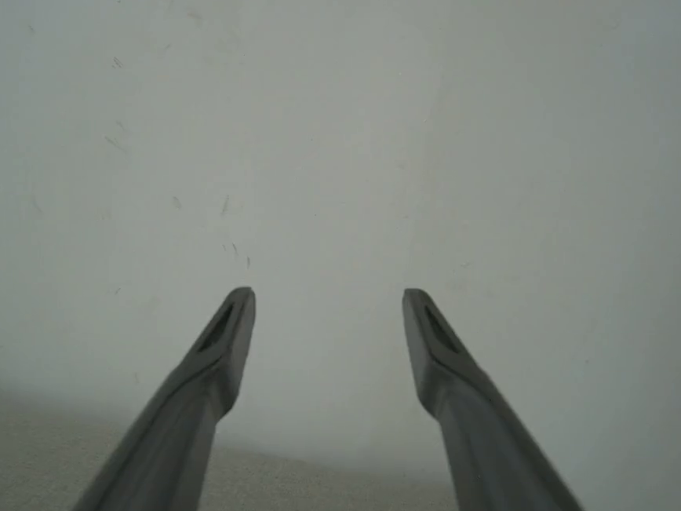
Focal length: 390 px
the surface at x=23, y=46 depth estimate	0.422 m
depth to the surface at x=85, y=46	0.418 m
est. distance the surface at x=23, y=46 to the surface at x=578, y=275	0.696 m
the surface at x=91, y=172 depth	0.452 m
